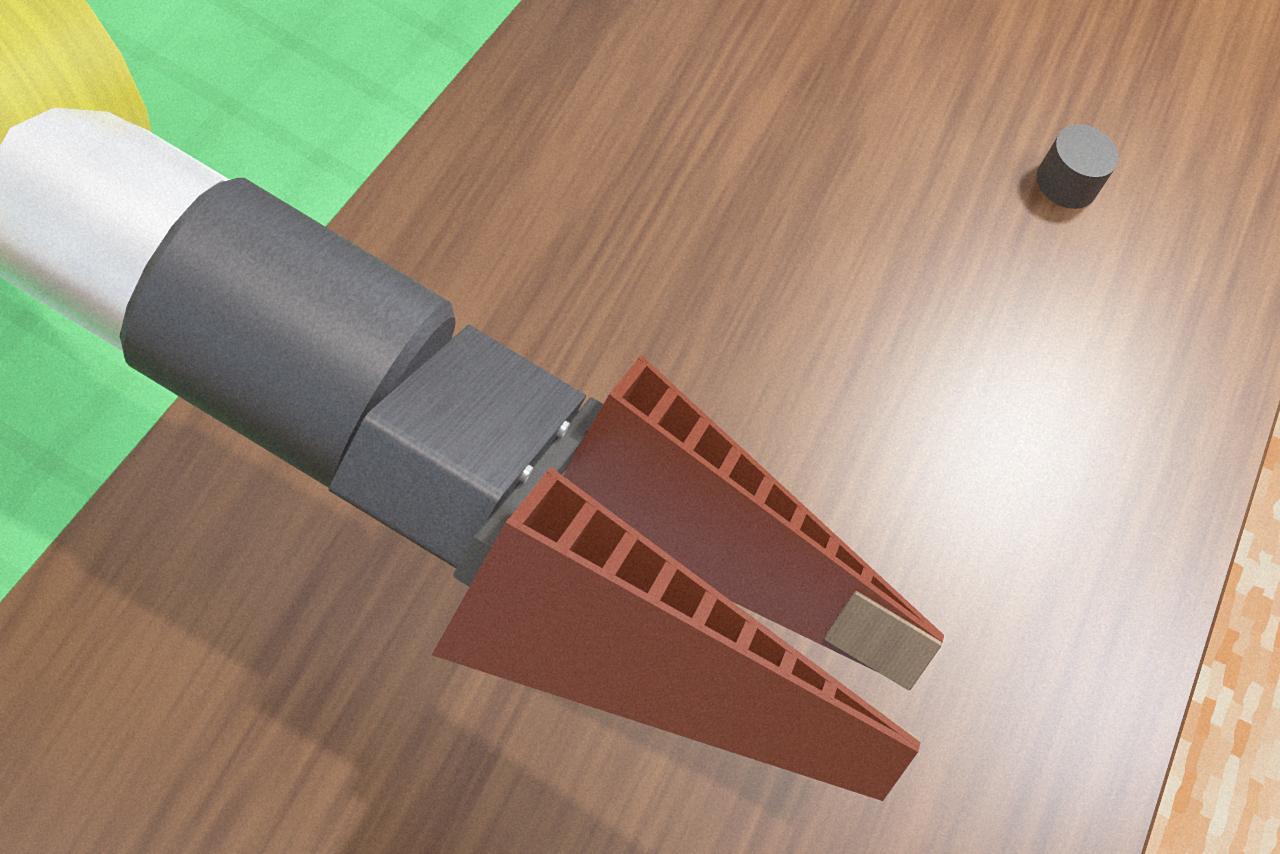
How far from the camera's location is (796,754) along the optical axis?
1.537 feet

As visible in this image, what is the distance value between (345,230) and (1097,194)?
1.055 feet

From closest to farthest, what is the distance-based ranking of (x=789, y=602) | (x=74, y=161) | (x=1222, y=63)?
(x=74, y=161) → (x=789, y=602) → (x=1222, y=63)

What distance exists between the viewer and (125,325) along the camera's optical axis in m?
0.489

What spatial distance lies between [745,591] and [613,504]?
0.144 ft

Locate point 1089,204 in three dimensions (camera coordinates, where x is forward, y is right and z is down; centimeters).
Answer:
(82.7, 19.4, -9.6)

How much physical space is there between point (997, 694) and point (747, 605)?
0.657 ft

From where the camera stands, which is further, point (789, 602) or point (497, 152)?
point (497, 152)

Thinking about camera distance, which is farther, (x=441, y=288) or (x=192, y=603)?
(x=441, y=288)

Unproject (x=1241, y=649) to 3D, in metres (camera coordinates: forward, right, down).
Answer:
(1.613, 0.506, 0.187)

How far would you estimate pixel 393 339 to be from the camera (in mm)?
482

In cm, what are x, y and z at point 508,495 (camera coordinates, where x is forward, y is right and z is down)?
(48.1, -3.3, 1.7)

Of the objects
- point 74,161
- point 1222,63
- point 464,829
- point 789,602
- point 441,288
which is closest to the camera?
point 74,161

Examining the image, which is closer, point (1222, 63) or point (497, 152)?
point (497, 152)

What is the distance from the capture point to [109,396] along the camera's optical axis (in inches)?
27.15

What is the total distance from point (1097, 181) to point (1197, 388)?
97 mm

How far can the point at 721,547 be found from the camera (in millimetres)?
531

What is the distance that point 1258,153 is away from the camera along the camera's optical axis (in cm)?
86.3

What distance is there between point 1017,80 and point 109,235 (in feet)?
1.612

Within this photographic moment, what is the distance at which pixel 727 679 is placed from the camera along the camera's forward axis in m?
0.458

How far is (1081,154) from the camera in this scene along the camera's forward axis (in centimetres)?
81.0

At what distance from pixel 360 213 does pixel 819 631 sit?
305mm

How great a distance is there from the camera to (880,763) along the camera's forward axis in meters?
0.470
